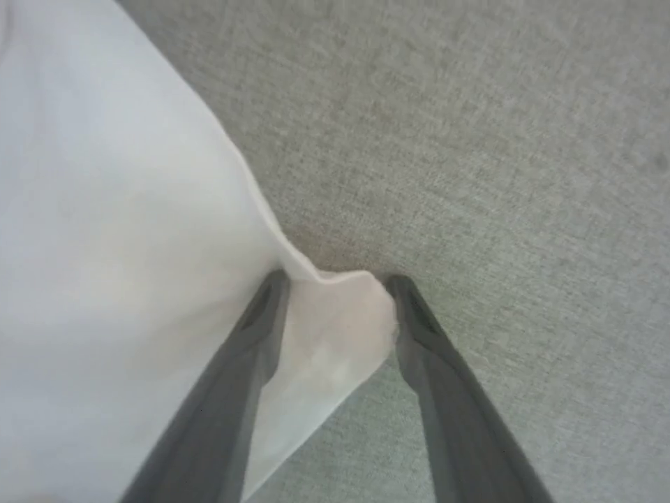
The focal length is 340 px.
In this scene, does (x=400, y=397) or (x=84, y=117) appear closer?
(x=84, y=117)

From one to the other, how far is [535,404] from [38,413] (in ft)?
0.469

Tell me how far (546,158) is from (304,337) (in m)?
0.079

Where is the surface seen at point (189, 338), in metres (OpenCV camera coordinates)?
(-0.039, 0.023, 0.091)

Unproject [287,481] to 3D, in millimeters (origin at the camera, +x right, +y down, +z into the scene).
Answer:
(-14, 68, 101)

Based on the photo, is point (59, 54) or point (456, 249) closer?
point (59, 54)

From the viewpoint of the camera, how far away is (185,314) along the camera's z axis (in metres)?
0.089

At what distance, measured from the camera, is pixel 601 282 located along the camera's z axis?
10.2 cm

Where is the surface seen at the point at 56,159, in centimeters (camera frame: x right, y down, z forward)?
(-6.0, -2.0, 7.1)

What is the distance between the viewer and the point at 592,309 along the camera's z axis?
104 mm

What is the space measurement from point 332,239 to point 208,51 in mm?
49

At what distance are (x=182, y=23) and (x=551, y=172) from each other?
95 mm

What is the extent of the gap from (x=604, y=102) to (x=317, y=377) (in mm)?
106

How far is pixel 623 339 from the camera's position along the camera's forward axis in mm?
110

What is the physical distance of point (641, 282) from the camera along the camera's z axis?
10.5 cm

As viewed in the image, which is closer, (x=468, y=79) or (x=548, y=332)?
(x=468, y=79)

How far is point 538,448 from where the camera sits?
0.376ft

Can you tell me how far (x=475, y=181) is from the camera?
0.288 feet

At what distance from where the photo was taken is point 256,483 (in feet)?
0.323

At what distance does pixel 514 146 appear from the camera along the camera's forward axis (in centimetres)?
8.8

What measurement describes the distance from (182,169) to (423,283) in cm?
6.6
